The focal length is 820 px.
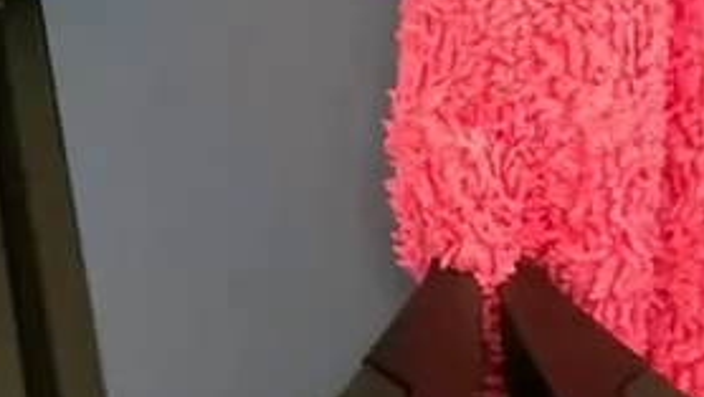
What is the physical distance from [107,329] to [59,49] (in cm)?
5.4

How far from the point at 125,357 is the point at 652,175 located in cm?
8.9

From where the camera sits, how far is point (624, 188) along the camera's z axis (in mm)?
109

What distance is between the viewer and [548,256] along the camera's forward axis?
0.348 feet

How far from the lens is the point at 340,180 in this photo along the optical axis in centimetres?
14.2

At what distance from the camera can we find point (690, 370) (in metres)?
0.113

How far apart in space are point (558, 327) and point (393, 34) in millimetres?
80

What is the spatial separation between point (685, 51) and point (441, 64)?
1.78 inches

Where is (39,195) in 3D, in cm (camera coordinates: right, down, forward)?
(-5.5, -0.1, 14.8)

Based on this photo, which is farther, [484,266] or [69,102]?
[69,102]

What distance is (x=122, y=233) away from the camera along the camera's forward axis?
144 mm

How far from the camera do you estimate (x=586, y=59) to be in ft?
0.366

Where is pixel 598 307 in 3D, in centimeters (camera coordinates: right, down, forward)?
(3.2, 1.4, 10.5)

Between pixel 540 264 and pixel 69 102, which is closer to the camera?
pixel 540 264

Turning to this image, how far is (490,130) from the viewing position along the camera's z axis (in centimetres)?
11.0

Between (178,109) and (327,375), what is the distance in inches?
2.16

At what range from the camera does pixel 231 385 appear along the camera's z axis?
13.4 cm

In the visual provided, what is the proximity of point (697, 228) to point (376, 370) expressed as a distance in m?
0.069

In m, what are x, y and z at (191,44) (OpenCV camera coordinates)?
(-0.030, -0.029, 0.153)

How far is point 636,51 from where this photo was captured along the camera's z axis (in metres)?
0.112
